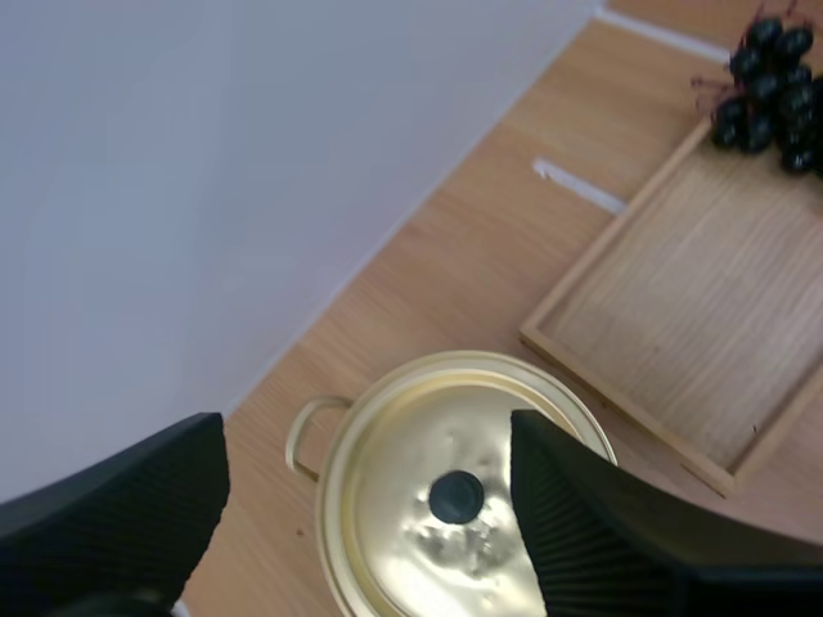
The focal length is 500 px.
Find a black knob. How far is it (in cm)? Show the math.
Position in the image: (457, 496)
Opposite edges: (456, 471), (456, 525)
Size in the image = 525 - 471 = 54 px
Real size ≈ 3.1 cm
Depth = focal length × real size / size in the image = 500 × 3.1 / 54 = 28.7 cm
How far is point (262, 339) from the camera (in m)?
0.384
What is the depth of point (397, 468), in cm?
32.5
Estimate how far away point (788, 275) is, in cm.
35.7
